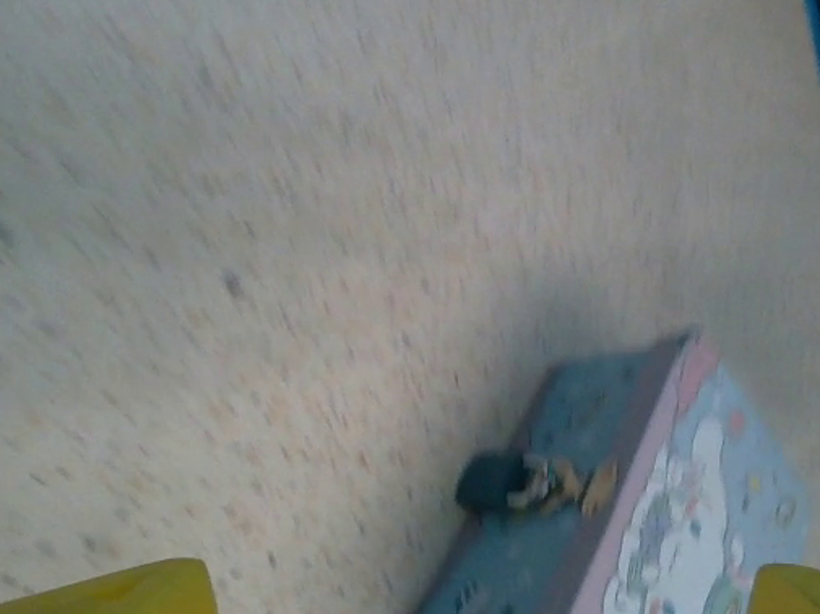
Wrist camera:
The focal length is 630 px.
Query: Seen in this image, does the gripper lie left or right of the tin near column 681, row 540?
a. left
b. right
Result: a. left
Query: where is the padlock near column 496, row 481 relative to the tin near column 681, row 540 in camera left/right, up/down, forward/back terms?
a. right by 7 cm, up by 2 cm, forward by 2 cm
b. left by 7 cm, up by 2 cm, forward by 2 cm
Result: b. left by 7 cm, up by 2 cm, forward by 2 cm
